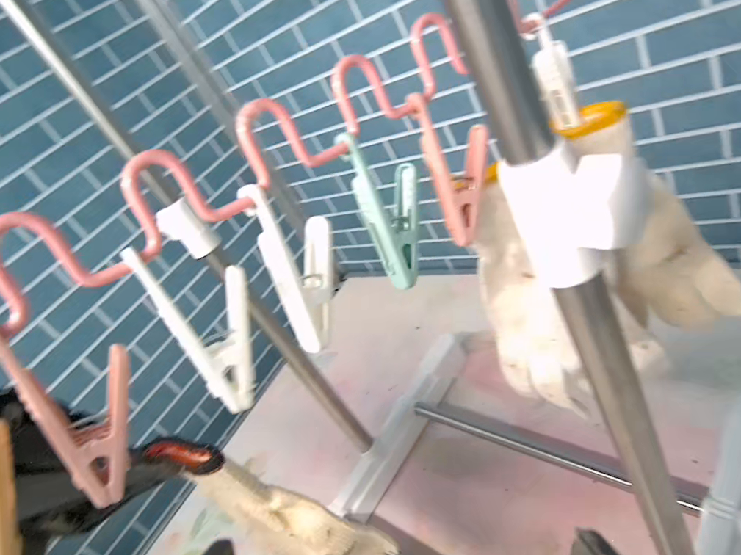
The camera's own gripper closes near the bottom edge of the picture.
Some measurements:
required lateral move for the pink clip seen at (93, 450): left
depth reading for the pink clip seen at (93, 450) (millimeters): 268
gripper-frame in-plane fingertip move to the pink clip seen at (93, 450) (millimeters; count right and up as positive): [-163, -112]
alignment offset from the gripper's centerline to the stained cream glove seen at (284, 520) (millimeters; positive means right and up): [-72, -193]
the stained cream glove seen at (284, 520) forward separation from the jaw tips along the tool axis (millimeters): 159
